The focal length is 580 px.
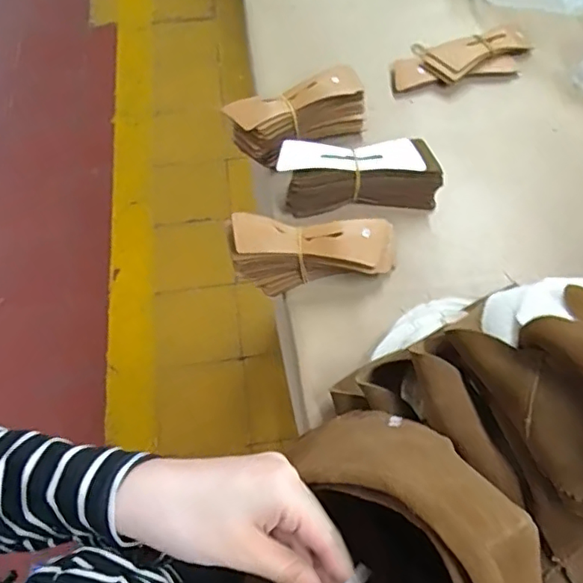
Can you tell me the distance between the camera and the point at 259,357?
4.098ft

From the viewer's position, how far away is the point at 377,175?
0.512m

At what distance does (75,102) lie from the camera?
1554 millimetres

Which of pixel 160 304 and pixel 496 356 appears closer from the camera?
pixel 496 356

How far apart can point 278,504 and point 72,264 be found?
1224mm

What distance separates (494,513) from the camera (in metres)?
0.267

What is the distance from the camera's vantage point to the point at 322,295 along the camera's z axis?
19.55 inches

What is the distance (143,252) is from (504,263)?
1.039m

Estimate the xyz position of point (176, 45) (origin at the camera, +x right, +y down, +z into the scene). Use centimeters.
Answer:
(-31.2, -67.1, 163.0)

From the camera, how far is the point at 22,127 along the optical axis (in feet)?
4.942

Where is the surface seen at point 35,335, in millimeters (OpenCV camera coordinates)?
(-592, 105, 1363)

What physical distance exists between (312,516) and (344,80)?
0.416m

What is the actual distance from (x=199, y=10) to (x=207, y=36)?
0.301ft

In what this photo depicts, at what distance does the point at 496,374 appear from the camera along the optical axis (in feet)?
1.095

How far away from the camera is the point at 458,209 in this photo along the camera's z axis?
54.0 centimetres

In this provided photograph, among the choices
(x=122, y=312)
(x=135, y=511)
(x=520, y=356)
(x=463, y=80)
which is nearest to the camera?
(x=135, y=511)

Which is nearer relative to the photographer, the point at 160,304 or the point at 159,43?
the point at 160,304

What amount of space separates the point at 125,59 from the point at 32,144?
0.347 m

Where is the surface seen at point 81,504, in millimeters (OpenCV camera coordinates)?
(-108, 110, 296)

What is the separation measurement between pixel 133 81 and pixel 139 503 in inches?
59.30

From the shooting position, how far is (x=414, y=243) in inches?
20.46

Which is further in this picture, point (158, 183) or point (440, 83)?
point (158, 183)

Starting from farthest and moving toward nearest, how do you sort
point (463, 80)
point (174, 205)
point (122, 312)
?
point (174, 205) → point (122, 312) → point (463, 80)
